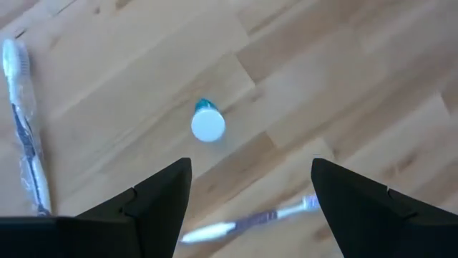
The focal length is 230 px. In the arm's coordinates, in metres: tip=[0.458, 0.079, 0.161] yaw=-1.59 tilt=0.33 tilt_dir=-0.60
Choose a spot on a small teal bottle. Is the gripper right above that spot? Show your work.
Small teal bottle: at (208, 125)
Going straight down, the gripper lands at: (215, 139)
Error right in the picture ≈ -0.015 m
Error up in the picture ≈ 0.020 m
Picture right, in the arm's axes = (cos(yaw), sin(yaw)) = (cos(-1.59), sin(-1.59)) = (-0.019, -1.000)
Picture up, in the arm's axes = (-sin(yaw), cos(yaw)) = (1.000, -0.019)
Move = error right × picture right + error up × picture up = -0.015 × (-0.019, -1.000) + 0.020 × (1.000, -0.019) = (0.020, 0.015) m
New position = tip + move = (0.458, 0.079) + (0.020, 0.015) = (0.478, 0.094) m
Length of the move = √(0.020² + 0.015²) = 0.025 m
Lined up (within 0.02 m)? 0.025 ≥ 0.02, so no
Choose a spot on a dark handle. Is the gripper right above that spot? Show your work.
Dark handle: at (26, 136)
Going straight down, the gripper lands at: (215, 139)
Error right in the picture ≈ -0.183 m
Error up in the picture ≈ 0.005 m
Picture right, in the arm's axes = (cos(yaw), sin(yaw)) = (cos(-1.59), sin(-1.59)) = (-0.019, -1.000)
Picture up, in the arm's axes = (-sin(yaw), cos(yaw)) = (1.000, -0.019)
Move = error right × picture right + error up × picture up = -0.183 × (-0.019, -1.000) + 0.005 × (1.000, -0.019) = (0.008, 0.183) m
New position = tip + move = (0.458, 0.079) + (0.008, 0.183) = (0.466, 0.262) m
Length of the move = √(0.008² + 0.183²) = 0.183 m
Lined up (within 0.02 m)? 0.183 ≥ 0.02, so no
